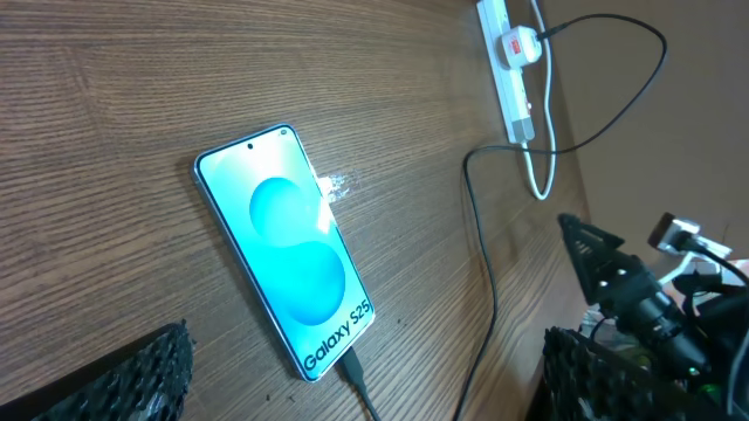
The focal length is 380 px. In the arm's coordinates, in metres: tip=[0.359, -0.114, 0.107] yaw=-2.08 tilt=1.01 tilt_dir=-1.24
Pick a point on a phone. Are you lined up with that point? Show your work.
Phone: at (255, 179)
Going straight down, the gripper lands at: (178, 322)
Error right in the picture ≈ 0.029 m
Error up in the picture ≈ 0.077 m
Picture right, in the arm's axes = (cos(yaw), sin(yaw)) = (cos(-2.08), sin(-2.08)) = (-0.487, -0.873)
Picture up, in the arm's axes = (-sin(yaw), cos(yaw)) = (0.873, -0.487)
Move = error right × picture right + error up × picture up = 0.029 × (-0.487, -0.873) + 0.077 × (0.873, -0.487) = (0.053, -0.063) m
New position = tip + move = (0.359, -0.114) + (0.053, -0.063) = (0.412, -0.177) m
Distance to move = √(0.053² + (-0.063)²) = 0.082 m
Lined up (within 0.02 m)? 0.082 ≥ 0.02, so no
